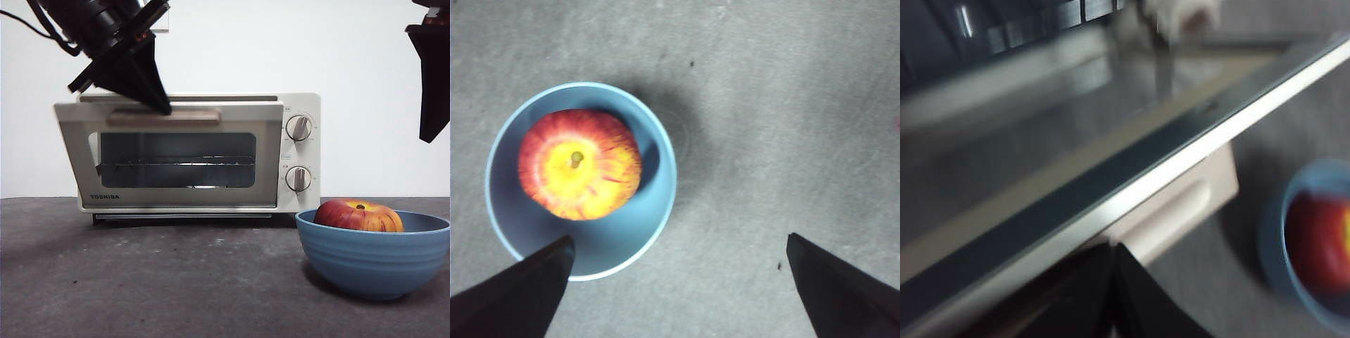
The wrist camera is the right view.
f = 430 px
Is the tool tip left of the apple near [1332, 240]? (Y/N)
Y.
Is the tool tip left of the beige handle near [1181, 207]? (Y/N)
Y.
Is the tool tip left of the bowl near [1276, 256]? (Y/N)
Y.
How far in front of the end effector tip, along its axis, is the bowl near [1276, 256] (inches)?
The bowl near [1276, 256] is 6.4 inches ahead.
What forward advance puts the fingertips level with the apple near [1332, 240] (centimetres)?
15.6 centimetres from the fingertips.
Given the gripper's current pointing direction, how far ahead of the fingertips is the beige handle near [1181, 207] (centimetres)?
2.8 centimetres or so.
